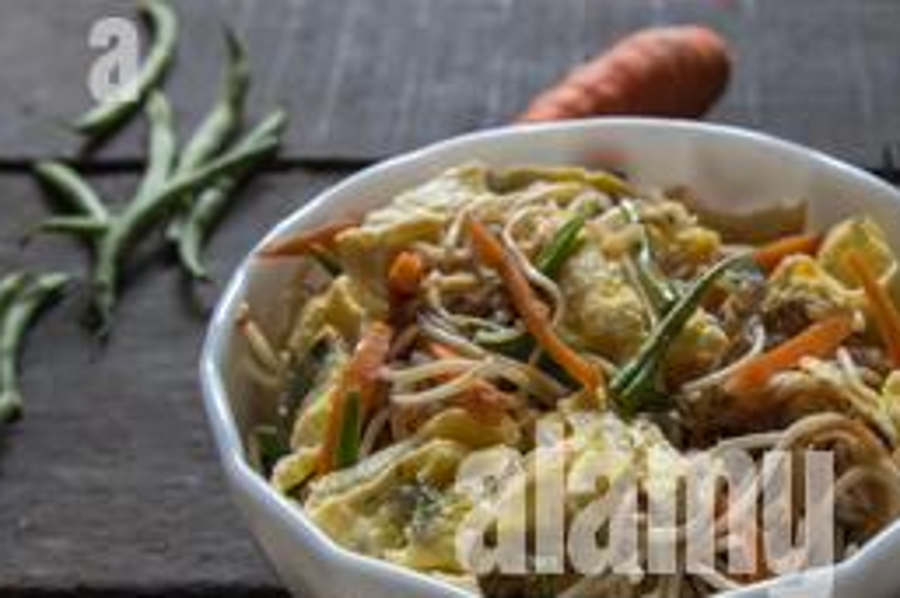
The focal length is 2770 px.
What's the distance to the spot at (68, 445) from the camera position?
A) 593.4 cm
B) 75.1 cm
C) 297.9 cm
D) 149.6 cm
B
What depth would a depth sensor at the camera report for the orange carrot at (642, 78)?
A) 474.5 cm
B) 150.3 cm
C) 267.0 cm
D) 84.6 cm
D
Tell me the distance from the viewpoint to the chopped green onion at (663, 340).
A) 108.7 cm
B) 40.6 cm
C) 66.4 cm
C
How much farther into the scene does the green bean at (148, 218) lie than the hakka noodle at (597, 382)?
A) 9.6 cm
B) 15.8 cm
B
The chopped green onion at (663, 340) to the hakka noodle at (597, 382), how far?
1.9 cm
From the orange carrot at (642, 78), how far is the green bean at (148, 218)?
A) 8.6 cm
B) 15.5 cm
B
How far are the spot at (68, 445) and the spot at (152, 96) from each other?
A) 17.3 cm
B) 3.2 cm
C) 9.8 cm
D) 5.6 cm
A
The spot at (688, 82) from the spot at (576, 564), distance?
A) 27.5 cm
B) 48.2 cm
A
